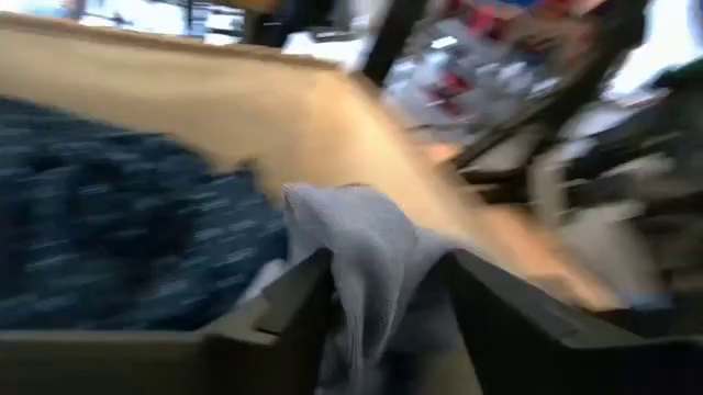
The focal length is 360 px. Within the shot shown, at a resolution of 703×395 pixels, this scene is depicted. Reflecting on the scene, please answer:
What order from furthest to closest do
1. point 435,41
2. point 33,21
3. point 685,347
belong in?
point 435,41 → point 33,21 → point 685,347

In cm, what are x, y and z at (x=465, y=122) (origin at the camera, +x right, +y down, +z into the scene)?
(94.2, -67.6, 303.5)

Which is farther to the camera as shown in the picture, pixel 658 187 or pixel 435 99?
pixel 435 99

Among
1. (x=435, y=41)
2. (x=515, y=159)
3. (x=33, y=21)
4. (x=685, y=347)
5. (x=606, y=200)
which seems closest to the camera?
(x=685, y=347)

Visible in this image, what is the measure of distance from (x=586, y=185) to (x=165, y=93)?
14.65 inches

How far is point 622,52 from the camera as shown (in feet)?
1.531

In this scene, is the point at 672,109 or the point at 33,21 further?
the point at 672,109

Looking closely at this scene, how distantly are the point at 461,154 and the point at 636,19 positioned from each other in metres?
0.269

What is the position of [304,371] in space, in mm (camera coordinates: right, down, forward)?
(-11, 38, 78)

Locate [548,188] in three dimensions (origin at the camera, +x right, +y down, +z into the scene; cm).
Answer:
(31.2, -2.1, 57.0)

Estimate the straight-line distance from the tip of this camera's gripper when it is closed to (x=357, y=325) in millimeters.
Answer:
22

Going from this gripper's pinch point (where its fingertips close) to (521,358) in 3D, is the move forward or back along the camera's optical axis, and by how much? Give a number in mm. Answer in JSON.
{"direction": "back", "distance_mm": 43}

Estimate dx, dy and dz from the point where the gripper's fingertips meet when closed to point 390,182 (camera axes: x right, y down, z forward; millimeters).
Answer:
(15, -32, 144)

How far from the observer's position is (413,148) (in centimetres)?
24.8

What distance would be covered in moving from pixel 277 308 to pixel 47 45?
287 millimetres

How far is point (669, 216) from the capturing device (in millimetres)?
284

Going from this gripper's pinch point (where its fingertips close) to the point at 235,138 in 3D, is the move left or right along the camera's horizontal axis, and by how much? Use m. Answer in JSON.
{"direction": "left", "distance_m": 0.112}

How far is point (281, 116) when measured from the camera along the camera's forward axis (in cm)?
31.2

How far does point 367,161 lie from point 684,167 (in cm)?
27.3

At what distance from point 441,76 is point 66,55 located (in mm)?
3293

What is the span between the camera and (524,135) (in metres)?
0.573

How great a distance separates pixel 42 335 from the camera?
35 millimetres

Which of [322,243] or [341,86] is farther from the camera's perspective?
[341,86]

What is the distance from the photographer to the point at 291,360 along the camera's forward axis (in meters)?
0.068

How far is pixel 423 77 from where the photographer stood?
3404 mm

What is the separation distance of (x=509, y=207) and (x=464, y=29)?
289.6cm

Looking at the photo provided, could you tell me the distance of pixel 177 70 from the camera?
0.901 feet
